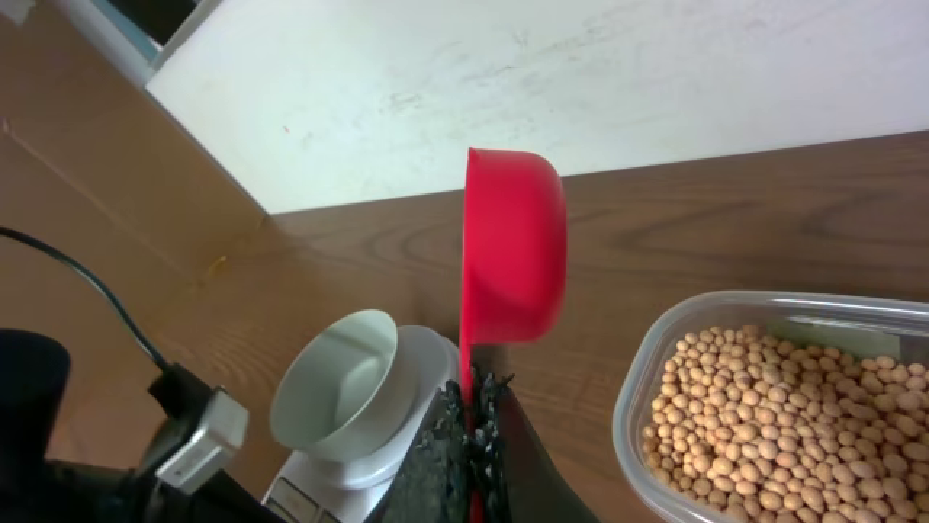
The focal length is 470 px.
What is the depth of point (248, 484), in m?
0.450
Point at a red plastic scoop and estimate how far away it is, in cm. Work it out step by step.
Position in the image: (514, 253)
Edges: (462, 275), (563, 279)
Size in the image = sqrt((563 - 462)**2 + (279 - 275)**2) = 101 px
Physical size ~ 2.2 cm
Distance from the camera = focal length * physical size / size in the image = 470 * 2.2 / 101 = 10.2 cm
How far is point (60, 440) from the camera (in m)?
0.797
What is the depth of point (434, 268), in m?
0.548
